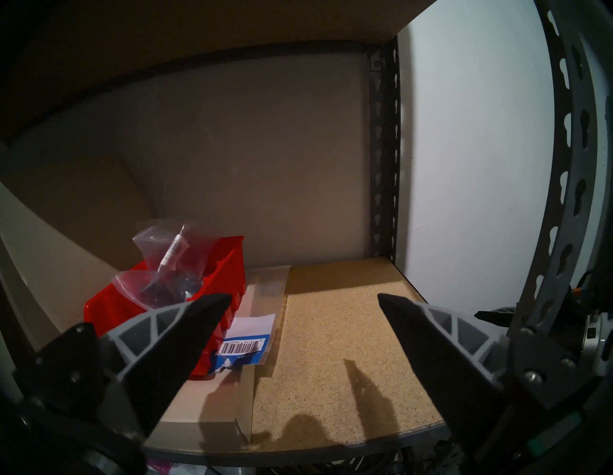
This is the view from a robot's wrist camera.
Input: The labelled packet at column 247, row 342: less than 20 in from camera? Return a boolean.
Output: true
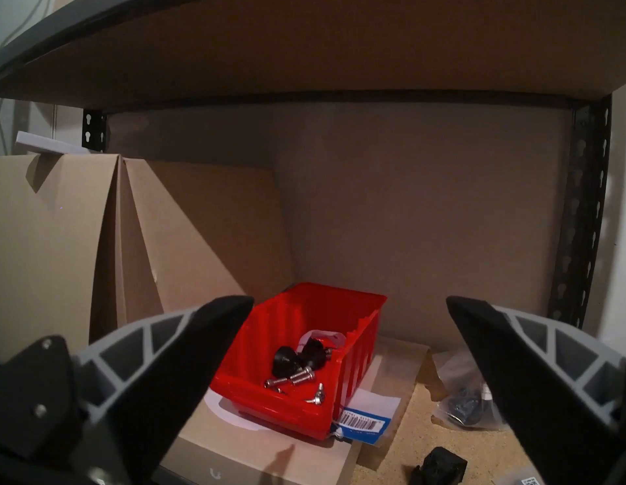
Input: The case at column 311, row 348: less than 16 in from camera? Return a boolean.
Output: true
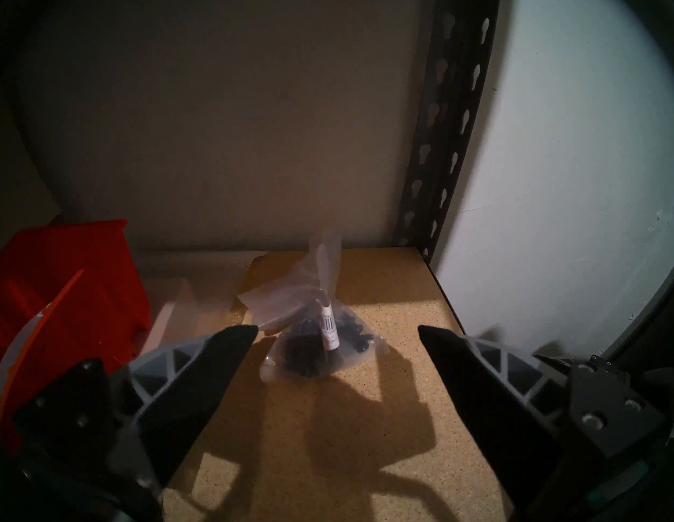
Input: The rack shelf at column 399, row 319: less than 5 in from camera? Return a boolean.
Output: false
